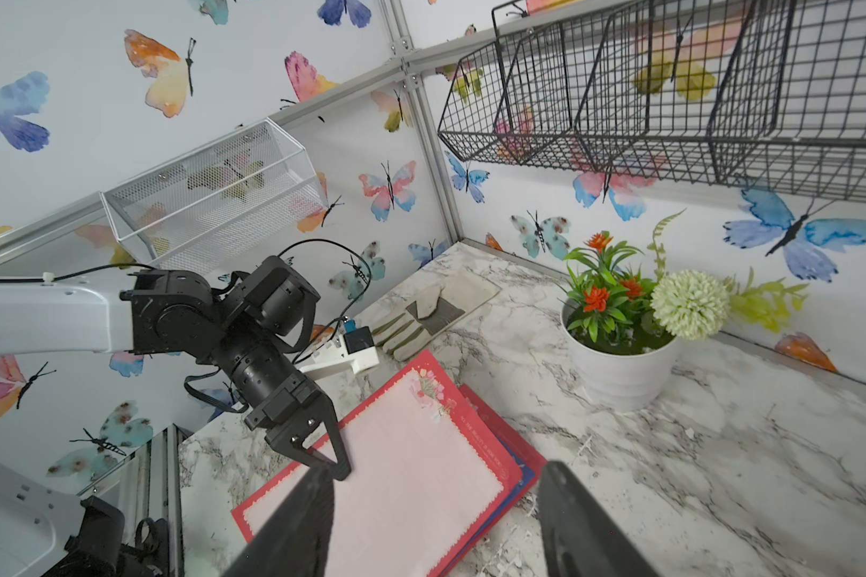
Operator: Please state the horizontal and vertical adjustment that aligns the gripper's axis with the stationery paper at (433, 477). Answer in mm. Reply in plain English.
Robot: To center the stationery paper at (433, 477) on the tool axis, the gripper moves 4 millimetres to the right and 235 millimetres down.
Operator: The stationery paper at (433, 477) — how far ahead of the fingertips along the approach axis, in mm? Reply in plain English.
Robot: Along where the gripper points, the separation between its tips and the stationery paper at (433, 477) is 175 millimetres.
